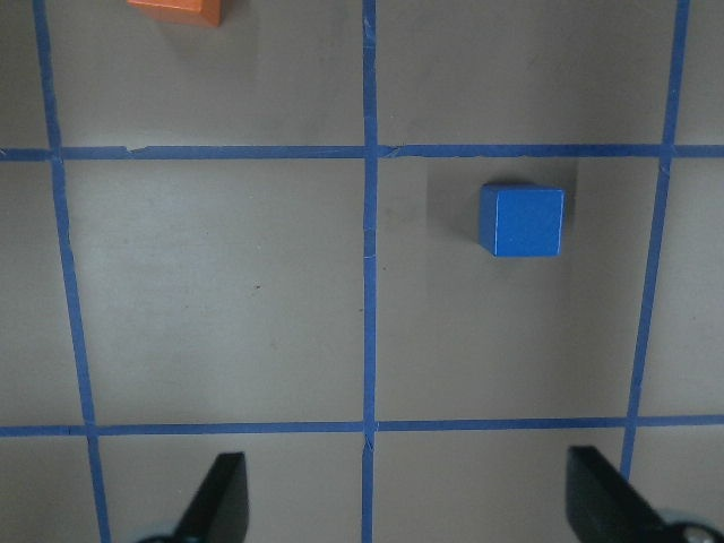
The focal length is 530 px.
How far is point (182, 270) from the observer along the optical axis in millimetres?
430

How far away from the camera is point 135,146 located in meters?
0.407

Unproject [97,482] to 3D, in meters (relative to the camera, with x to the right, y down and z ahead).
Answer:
(-0.240, 0.190, 0.473)

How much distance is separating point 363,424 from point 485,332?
0.443 ft

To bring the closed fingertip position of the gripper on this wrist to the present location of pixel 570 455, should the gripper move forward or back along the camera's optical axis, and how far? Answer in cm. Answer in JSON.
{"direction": "back", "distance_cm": 1.9}

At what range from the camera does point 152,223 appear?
421 millimetres

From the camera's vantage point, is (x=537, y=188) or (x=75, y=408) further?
(x=75, y=408)

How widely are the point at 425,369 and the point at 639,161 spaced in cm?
24.3

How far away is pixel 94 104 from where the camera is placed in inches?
15.72

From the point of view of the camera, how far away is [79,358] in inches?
17.53

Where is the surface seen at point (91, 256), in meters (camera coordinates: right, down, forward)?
(-0.221, -0.012, 0.426)

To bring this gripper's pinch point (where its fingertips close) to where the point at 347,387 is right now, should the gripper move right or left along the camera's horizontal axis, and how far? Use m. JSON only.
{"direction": "left", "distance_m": 0.026}

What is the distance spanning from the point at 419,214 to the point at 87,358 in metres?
0.304

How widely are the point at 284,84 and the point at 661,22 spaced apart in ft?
0.950

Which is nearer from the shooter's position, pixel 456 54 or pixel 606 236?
pixel 456 54

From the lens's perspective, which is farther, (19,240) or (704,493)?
(704,493)

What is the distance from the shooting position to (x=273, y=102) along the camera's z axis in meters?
0.402

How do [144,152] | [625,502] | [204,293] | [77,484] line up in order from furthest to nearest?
[77,484]
[204,293]
[144,152]
[625,502]

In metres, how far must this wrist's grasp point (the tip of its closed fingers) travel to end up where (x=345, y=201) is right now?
0.286

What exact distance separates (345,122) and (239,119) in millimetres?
82

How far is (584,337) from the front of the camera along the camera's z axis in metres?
0.453

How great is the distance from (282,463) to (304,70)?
1.095ft

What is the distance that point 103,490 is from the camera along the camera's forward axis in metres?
0.475

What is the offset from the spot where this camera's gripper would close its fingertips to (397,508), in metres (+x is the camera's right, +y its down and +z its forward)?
(0.019, 0.161, 0.326)

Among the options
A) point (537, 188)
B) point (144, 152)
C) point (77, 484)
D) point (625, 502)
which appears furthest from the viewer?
point (77, 484)

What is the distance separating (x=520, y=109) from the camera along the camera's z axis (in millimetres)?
408

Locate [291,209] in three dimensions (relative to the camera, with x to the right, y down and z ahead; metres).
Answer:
(-0.058, -0.049, 0.421)
